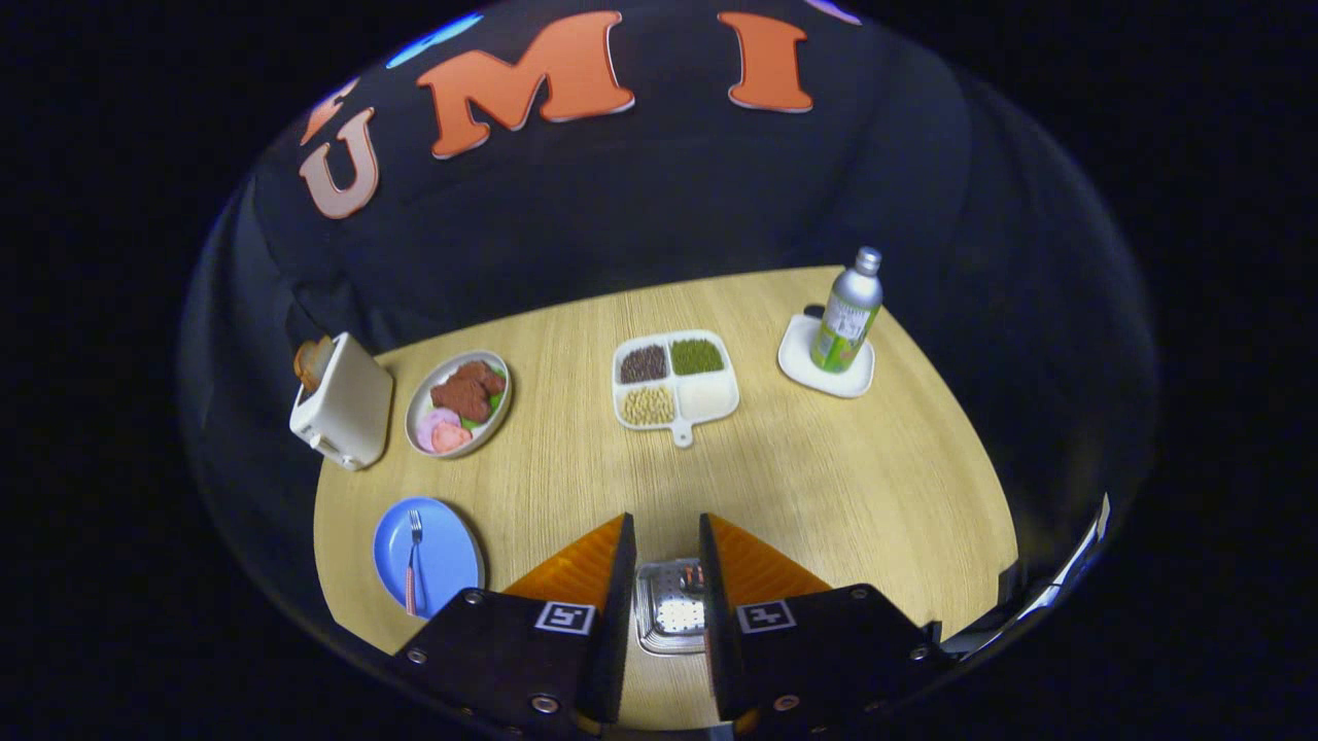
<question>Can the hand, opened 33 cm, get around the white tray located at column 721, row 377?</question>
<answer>yes</answer>
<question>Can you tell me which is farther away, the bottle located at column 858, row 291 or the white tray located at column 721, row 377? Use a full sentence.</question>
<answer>Comparing the white tray located at column 721, row 377 and the bottle located at column 858, row 291, the more distant object is the white tray.</answer>
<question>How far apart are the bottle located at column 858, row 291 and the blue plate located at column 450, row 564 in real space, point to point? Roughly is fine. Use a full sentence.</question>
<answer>Taking depth into account, the bottle located at column 858, row 291 and the blue plate located at column 450, row 564 are 58 cm apart.</answer>
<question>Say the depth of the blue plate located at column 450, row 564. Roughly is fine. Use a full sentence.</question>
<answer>The blue plate located at column 450, row 564 appears at a camera distance of 28 cm.</answer>
